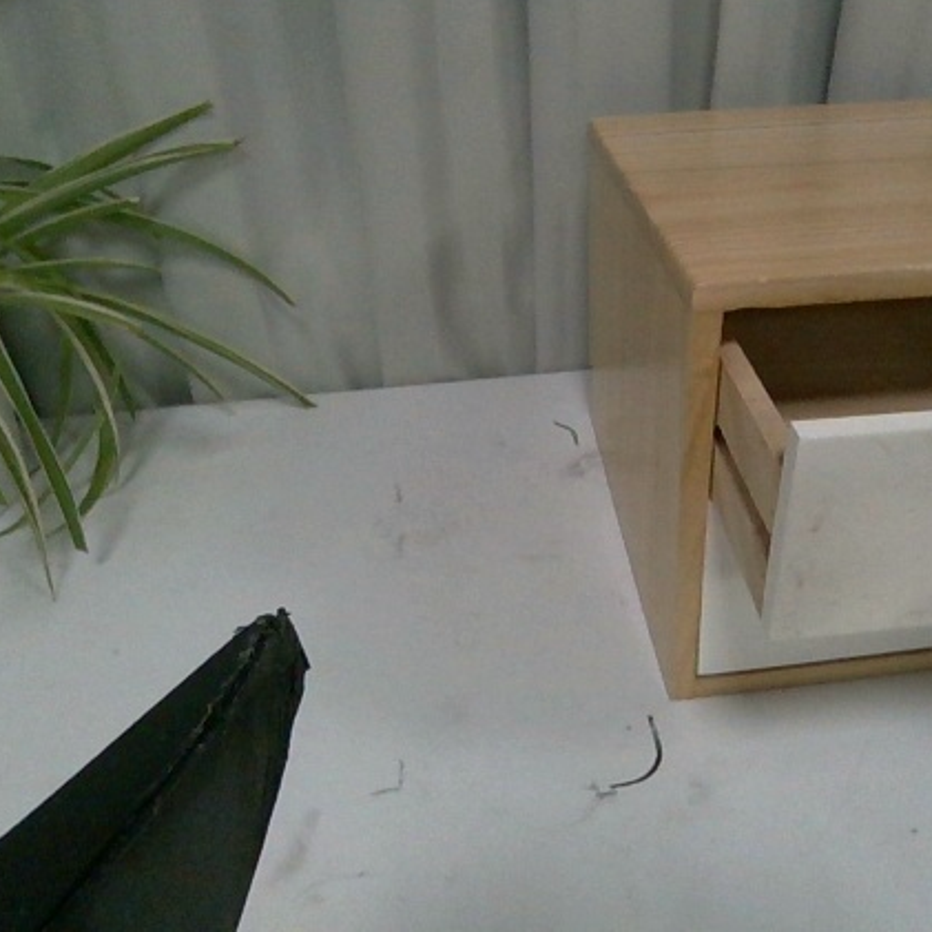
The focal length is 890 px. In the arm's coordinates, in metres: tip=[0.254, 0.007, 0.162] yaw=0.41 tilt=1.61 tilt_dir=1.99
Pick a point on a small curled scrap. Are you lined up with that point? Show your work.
Small curled scrap: at (658, 758)
Where the gripper would land, going straight down: below the image
Gap right in the image ~ 0.041 m
Gap up in the image ~ 0.185 m
Image right, in the arm's axes = (cos(yaw), sin(yaw)) = (cos(0.41), sin(0.41)) = (0.917, 0.399)
Image up, in the arm's axes = (-sin(yaw), cos(yaw)) = (-0.399, 0.917)
Move = gap right * image right + gap up * image up = 0.041 * (0.917, 0.399) + 0.185 * (-0.399, 0.917) = (-0.036, 0.186) m
Goal = tip + move = (0.254, 0.007) + (-0.036, 0.186) = (0.218, 0.193) m
Distance to move = sqrt((-0.036)**2 + 0.186**2) = 0.189 m
Lined up (within 0.02 m)? 0.189 >= 0.02, so no
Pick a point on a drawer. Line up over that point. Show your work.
Drawer: at (906, 512)
Where the gripper would land, going straight down: below the image
Gap right in the image ~ 0.094 m
Gap up in the image ~ 0.131 m
Image right, in the arm's axes = (cos(yaw), sin(yaw)) = (cos(0.41), sin(0.41)) = (0.917, 0.399)
Image up, in the arm's axes = (-sin(yaw), cos(yaw)) = (-0.399, 0.917)
Move = gap right * image right + gap up * image up = 0.094 * (0.917, 0.399) + 0.131 * (-0.399, 0.917) = (0.034, 0.158) m
Goal = tip + move = (0.254, 0.007) + (0.034, 0.158) = (0.288, 0.165) m
Distance to move = sqrt(0.034**2 + 0.158**2) = 0.162 m
Lined up already (within 0.02 m)? 0.162 >= 0.02, so no
